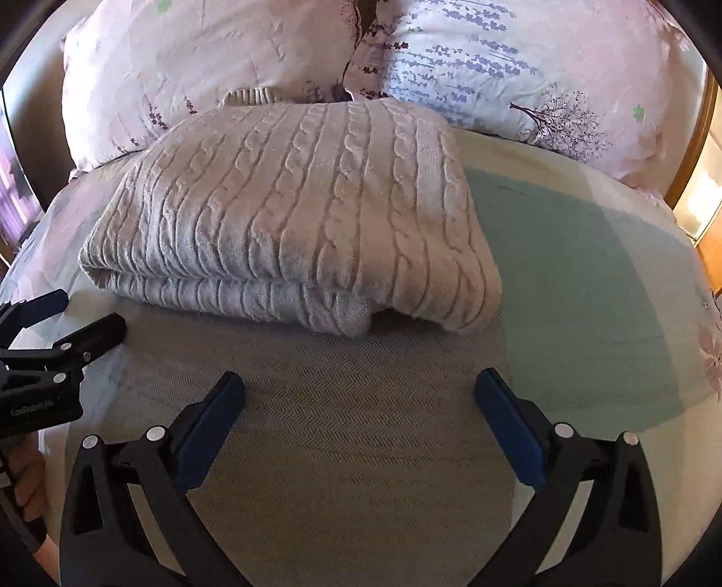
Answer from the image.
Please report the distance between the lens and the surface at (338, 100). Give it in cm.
The depth is 25.8 centimeters.
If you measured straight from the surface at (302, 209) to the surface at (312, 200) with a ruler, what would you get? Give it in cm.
Straight line: 0.6 centimeters.
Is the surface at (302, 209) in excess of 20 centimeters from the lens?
no
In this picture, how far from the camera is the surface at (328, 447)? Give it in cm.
It's 9.6 centimeters away.
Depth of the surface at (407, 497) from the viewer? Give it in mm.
That's 84 millimeters.
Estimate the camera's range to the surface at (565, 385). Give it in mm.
Close to 103 millimeters.
